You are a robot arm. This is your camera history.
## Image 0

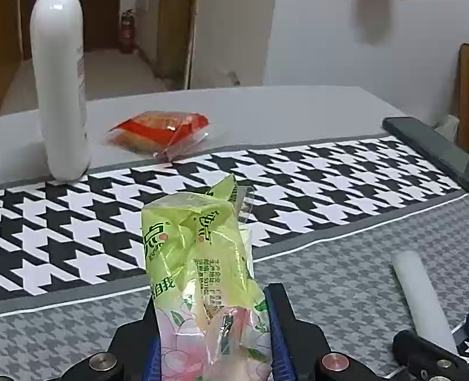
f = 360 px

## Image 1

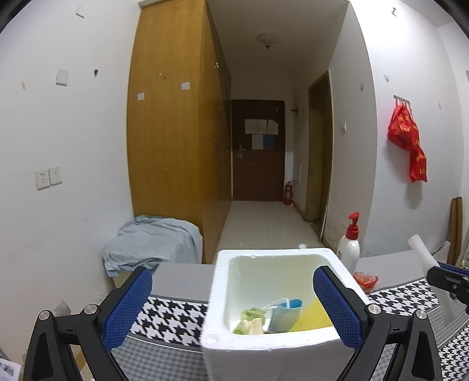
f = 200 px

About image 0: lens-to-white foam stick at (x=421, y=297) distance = 8 in
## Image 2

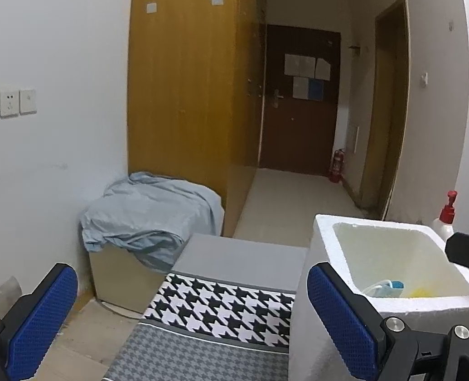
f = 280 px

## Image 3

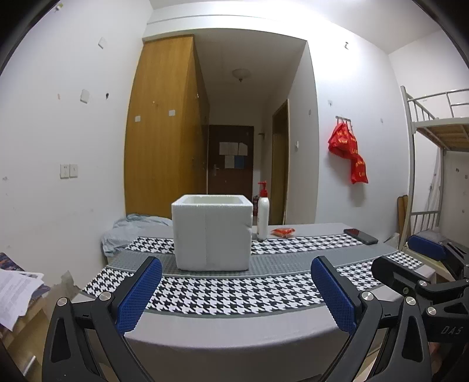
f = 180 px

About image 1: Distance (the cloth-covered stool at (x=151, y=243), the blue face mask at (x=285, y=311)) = 42 in
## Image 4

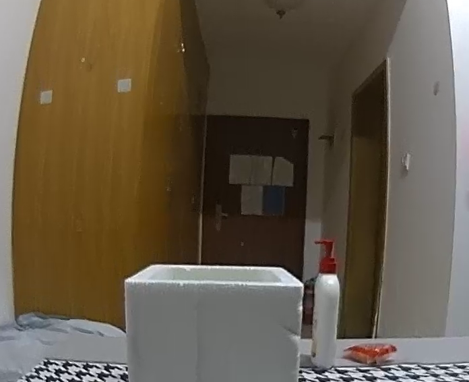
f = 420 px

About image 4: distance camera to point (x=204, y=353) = 15 in
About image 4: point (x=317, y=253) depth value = 163 in
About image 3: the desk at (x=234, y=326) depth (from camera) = 9 in
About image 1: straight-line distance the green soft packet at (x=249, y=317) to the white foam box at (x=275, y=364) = 4 in
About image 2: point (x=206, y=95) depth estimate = 53 in
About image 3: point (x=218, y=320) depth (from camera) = 10 in
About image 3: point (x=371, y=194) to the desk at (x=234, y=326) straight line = 82 in
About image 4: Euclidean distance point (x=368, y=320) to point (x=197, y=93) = 92 in
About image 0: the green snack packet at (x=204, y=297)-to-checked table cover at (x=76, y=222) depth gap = 5 in
